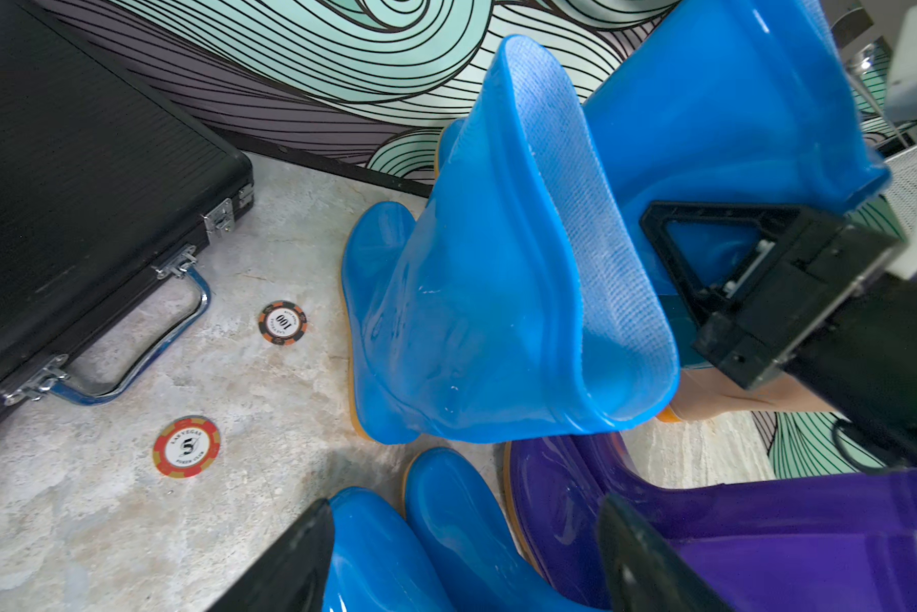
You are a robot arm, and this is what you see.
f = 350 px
With x increasing rightward in the image, would sorting the list [the red poker chip at pixel (188, 442), the blue boot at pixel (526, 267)] by descending x leave it unchanged?
No.
A graduated filter darkens the photo progressively toward its top edge. Which of the metal handle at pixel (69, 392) or the blue boot gets darkened more?
The blue boot.
If the blue boot and the red poker chip at pixel (188, 442) were both pushed rightward across the camera's view, which of the blue boot or the red poker chip at pixel (188, 442) would be in the lead?
The blue boot.
With only the camera's flash lighting them and equally reflective surfaces, which should I tell someone will look brighter, the orange-and-black poker chip at pixel (280, 318) or the blue boot?
The blue boot.
Dragging both straight at the camera, does the orange-and-black poker chip at pixel (280, 318) reach it before the blue boot?
No.
If a person described the metal handle as being to the left of the orange-and-black poker chip at pixel (280, 318) here, did they make an error?
No.
